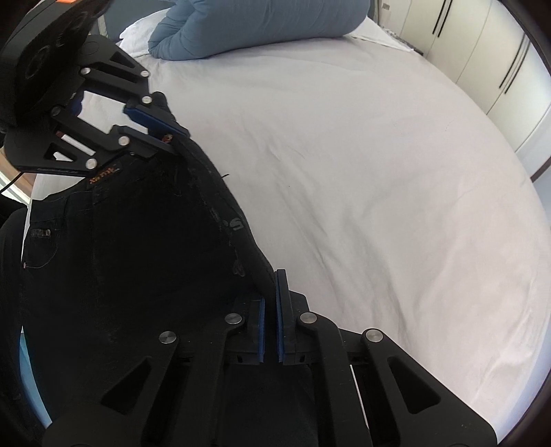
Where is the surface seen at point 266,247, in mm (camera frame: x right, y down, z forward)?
(-10, 36, 309)

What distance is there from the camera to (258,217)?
32.6cm

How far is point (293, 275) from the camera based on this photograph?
290 millimetres

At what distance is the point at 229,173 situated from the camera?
14.11 inches

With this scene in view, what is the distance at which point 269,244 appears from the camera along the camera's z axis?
0.311 meters

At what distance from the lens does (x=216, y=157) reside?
1.229ft

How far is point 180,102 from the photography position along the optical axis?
44.3cm

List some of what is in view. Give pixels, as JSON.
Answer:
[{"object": "pants", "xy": [137, 258]}, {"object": "rolled blue duvet", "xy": [258, 24]}]

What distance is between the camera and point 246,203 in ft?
1.099

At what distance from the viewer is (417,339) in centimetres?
24.5
